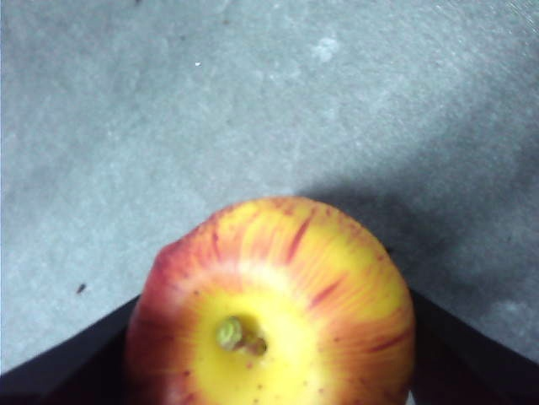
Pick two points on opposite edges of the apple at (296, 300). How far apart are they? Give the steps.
True span ≈ 5.8 cm
Opposite edges: (139, 300), (411, 300)
Span in pixels = 411 − 139 = 272 px
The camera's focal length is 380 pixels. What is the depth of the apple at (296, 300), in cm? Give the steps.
Distance from the camera = focal length × true span / span in pixels = 380 × 5.8 / 272 = 8.1 cm
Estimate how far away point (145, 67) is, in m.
0.153
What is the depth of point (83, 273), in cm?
15.2
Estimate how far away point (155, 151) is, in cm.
14.9
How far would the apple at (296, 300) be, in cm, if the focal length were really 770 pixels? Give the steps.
Distance from the camera = focal length × true span / span in pixels = 770 × 5.8 / 272 = 16.4 cm
